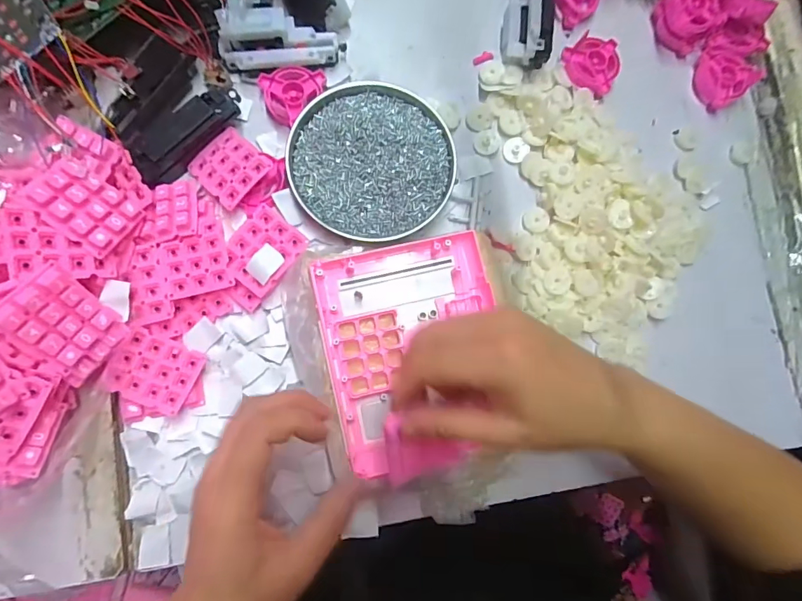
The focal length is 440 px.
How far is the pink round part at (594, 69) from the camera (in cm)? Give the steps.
Edges: (596, 37), (596, 99)
Real span ≈ 5.8 cm
Span in the image = 99 - 37 = 62 px
Distance from the camera = focal length * real span / span in the image = 440 * 5.8 / 62 = 41.2 cm
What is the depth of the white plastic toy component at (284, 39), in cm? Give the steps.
Edges: (218, 45), (338, 35)
Real span ≈ 10.0 cm
Span in the image = sqrt((338 - 218)^2 + (45 - 35)^2) = 120 px
Distance from the camera = focal length * real span / span in the image = 440 * 10.0 / 120 = 36.7 cm
